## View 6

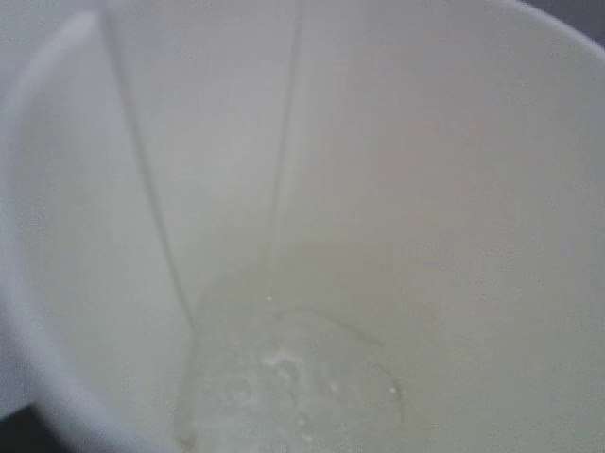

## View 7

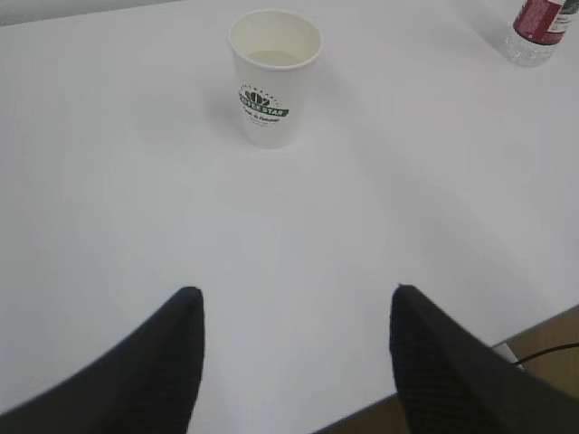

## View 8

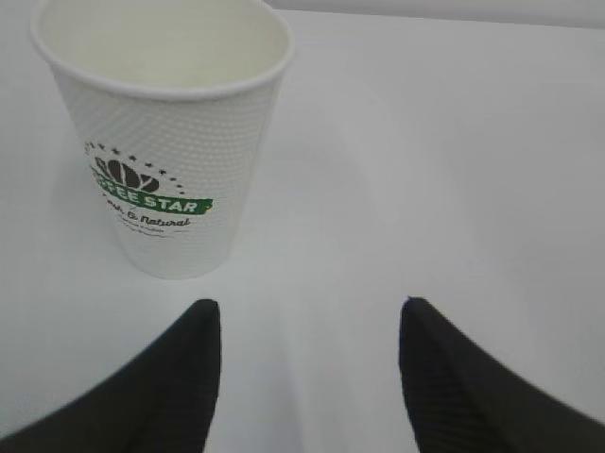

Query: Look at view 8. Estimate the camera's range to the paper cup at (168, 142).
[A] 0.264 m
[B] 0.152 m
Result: B
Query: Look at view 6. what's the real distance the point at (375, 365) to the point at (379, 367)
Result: 0.002 m.
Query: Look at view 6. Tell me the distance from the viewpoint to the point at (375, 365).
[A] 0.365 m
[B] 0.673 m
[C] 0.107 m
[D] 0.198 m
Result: D
